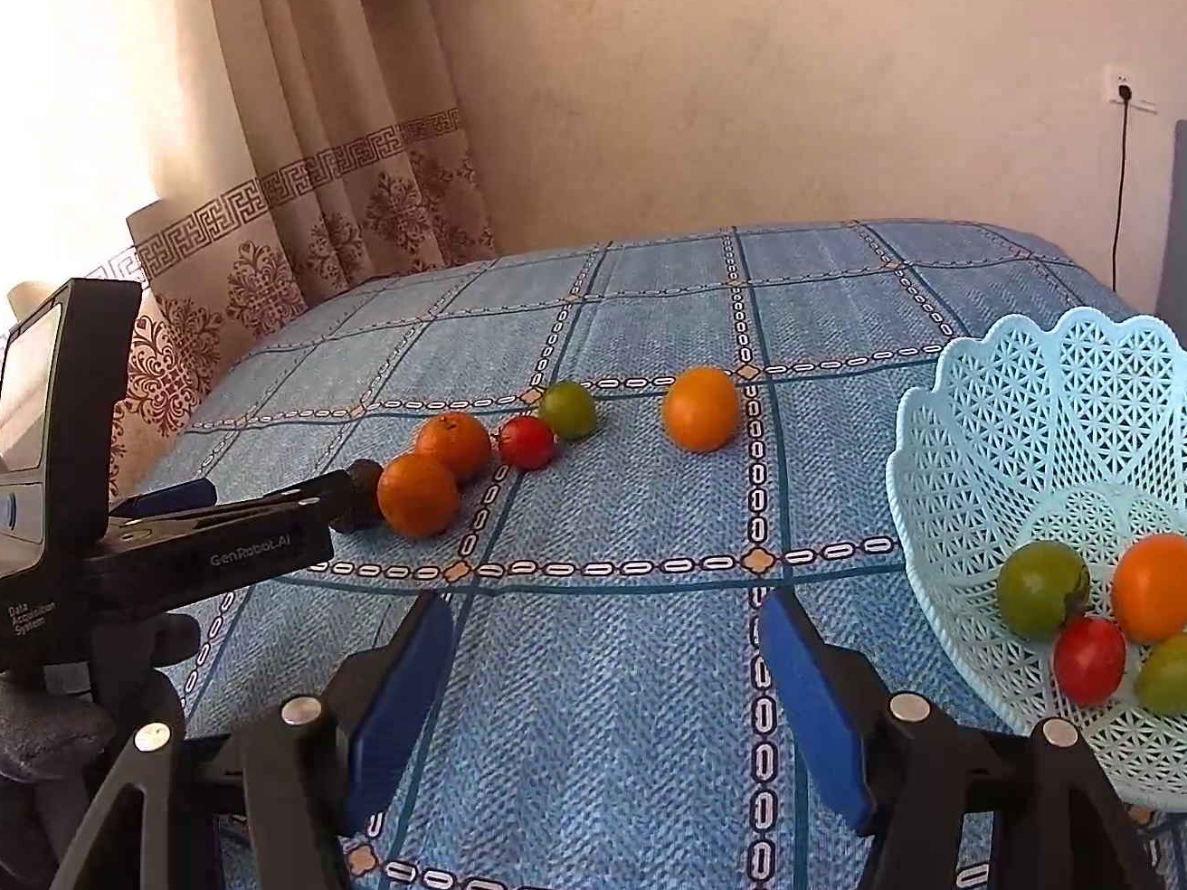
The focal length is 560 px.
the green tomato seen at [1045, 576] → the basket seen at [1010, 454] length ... 7.9 cm.
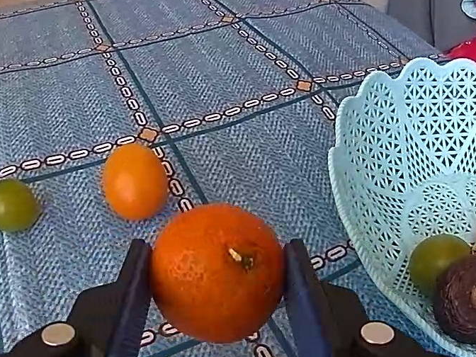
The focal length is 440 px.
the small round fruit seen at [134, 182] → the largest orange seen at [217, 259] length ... 12.4 cm.
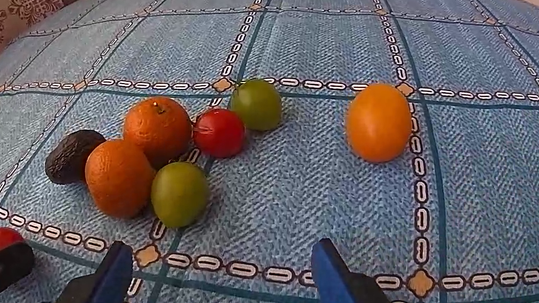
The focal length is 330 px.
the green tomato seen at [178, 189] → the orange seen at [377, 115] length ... 10.1 cm.
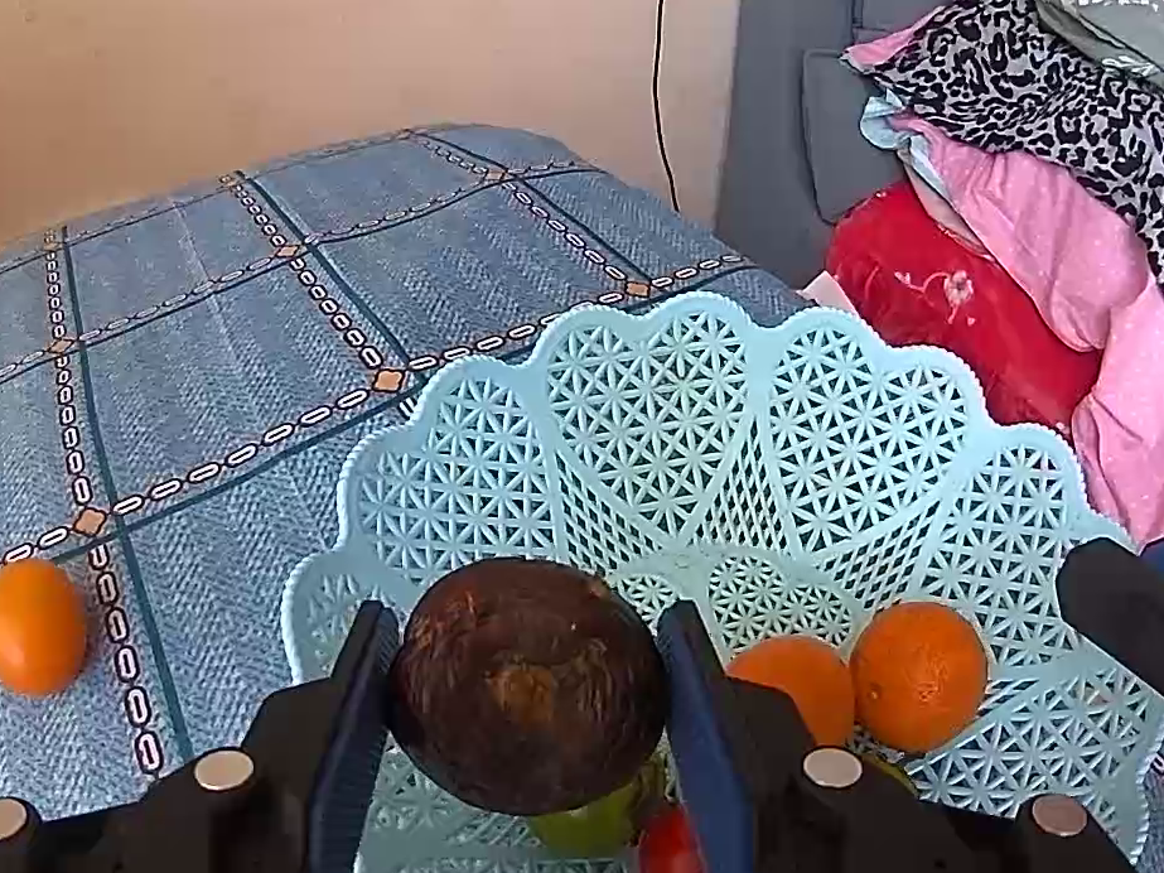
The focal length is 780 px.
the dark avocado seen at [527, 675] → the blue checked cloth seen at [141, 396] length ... 26.0 cm.
